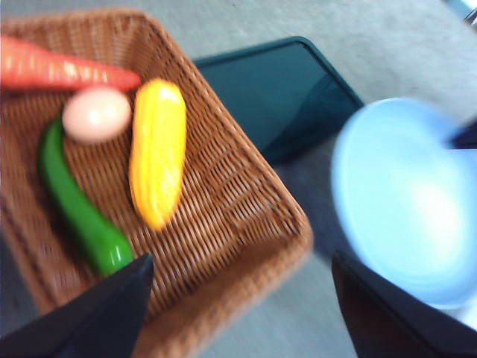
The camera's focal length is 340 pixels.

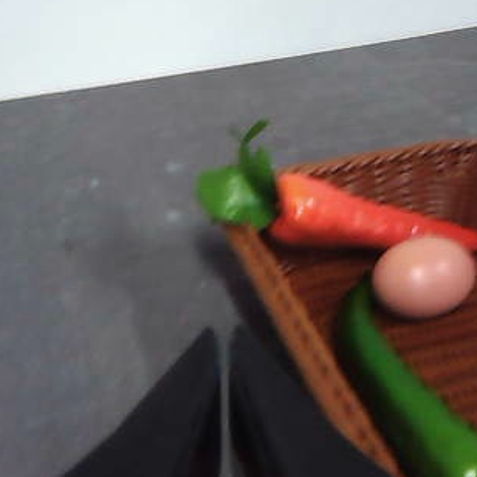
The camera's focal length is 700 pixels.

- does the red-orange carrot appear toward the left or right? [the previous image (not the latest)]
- Left.
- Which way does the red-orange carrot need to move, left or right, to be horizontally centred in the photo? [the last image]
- Left.
